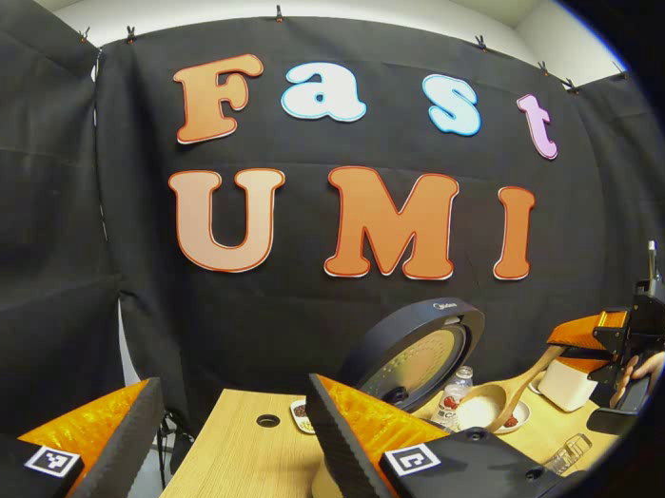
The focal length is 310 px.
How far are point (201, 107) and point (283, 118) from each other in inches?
9.90

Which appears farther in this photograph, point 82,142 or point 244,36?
point 244,36

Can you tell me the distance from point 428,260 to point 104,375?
1.026 metres

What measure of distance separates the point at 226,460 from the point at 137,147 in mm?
1012

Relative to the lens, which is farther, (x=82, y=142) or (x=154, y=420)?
(x=82, y=142)

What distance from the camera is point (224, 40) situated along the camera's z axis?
738mm

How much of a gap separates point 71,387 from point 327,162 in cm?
97.3

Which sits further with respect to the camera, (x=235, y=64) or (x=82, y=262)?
(x=235, y=64)

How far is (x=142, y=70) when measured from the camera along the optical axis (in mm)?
713

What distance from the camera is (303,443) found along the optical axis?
564mm

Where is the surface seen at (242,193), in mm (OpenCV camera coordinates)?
(-238, -173, 781)

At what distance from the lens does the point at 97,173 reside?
0.717 meters

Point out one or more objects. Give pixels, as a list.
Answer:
- wooden spoon (480,408)

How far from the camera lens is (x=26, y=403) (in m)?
0.313

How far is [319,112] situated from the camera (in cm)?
78.2

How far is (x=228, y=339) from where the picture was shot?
0.835m

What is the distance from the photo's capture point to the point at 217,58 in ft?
2.428

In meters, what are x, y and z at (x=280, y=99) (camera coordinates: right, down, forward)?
(-0.116, -0.487, 0.769)
